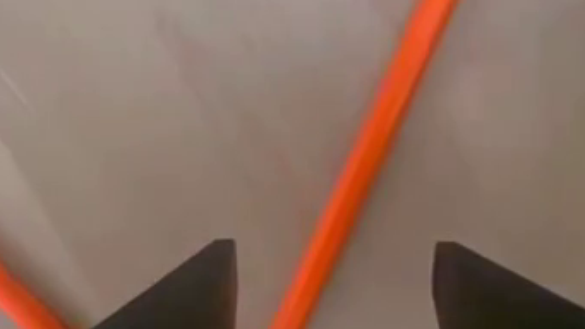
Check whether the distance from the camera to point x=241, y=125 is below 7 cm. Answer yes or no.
no
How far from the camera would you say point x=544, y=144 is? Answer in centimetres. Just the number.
13.0
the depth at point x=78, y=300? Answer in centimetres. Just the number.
13.9
